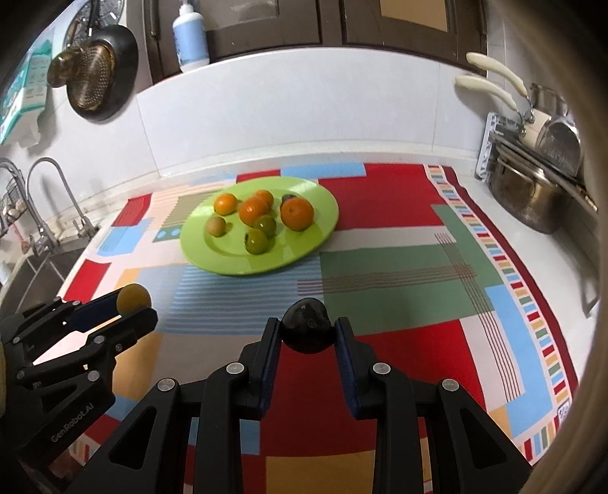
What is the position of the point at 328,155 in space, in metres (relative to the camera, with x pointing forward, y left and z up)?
(0.400, -0.039, 0.195)

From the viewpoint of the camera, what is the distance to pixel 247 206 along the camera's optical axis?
288 mm

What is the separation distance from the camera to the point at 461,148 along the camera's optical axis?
38.7 cm

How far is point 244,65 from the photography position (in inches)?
11.02

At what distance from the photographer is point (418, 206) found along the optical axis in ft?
1.074

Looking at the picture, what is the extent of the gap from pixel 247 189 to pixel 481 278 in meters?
0.365

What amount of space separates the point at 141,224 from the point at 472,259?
0.542m

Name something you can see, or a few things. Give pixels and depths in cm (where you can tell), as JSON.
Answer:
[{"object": "dark round fruit", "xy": [307, 325], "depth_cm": 10.5}, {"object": "tap", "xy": [69, 192]}, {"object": "green plate", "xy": [322, 239], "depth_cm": 25.5}]

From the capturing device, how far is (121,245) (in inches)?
12.64

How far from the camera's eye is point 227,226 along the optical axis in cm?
31.4

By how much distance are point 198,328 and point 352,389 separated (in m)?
0.184

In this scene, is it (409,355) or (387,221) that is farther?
(387,221)

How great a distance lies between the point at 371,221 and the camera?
30.6 cm

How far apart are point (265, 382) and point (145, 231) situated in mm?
395

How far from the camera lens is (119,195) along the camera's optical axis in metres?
0.413

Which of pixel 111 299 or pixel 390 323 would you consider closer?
pixel 111 299

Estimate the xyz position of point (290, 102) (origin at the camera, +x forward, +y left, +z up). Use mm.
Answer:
(339, 29, 277)

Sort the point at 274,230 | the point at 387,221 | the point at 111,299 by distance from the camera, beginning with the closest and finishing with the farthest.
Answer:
the point at 111,299 → the point at 274,230 → the point at 387,221
